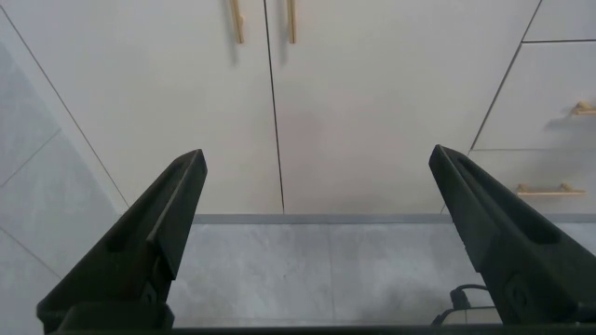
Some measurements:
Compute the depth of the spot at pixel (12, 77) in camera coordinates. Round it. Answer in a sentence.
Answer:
In this image, the depth of the spot at pixel (12, 77) is roughly 0.50 m.
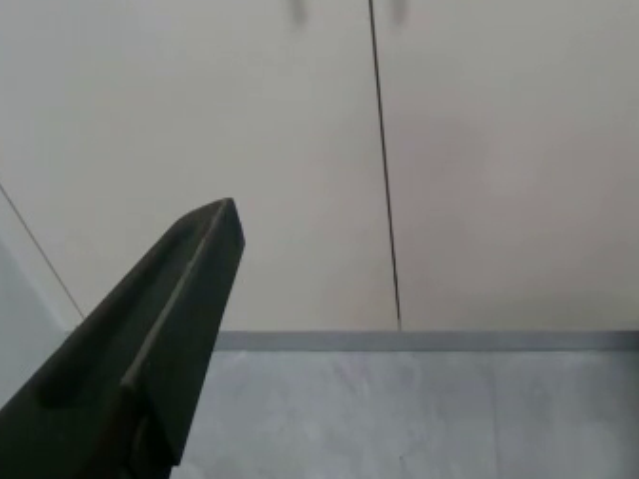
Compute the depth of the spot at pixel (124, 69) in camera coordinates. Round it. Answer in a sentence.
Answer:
In this image, the depth of the spot at pixel (124, 69) is roughly 0.57 m.
